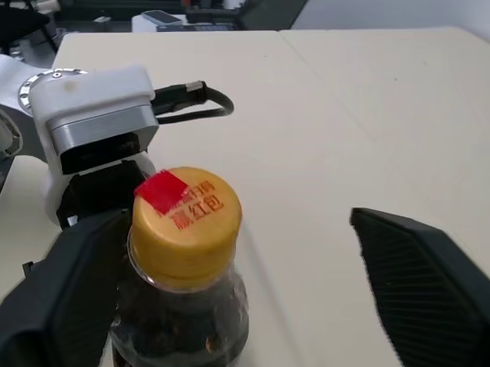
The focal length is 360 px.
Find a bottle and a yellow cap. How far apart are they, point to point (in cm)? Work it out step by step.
Bottle: at (181, 324), depth ~ 10.8 cm
Yellow cap: at (183, 248), depth ~ 8.6 cm
Gap across the image ~ 2.7 cm
Depth gap = 10.8 - 8.6 = 2.2 cm
Distance = sqrt(gap across the image**2 + depth gap**2) = sqrt(2.7**2 + 2.2**2) = 3.5 cm
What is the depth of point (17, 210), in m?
0.324
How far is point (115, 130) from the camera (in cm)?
14.1
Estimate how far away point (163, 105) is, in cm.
18.0
